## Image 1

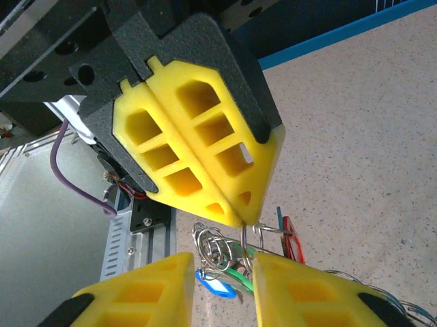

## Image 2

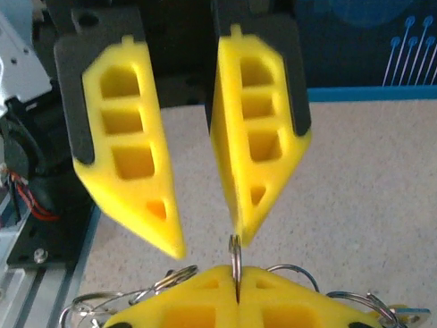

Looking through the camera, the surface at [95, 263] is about 382mm away.
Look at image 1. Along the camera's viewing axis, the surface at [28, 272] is 468mm out.
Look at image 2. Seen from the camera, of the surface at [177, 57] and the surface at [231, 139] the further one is the surface at [177, 57].
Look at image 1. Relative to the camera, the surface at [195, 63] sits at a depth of 72mm.
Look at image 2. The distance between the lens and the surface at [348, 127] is 589mm.
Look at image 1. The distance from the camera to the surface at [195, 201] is 95mm.
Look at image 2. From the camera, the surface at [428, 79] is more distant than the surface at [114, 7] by 621mm.
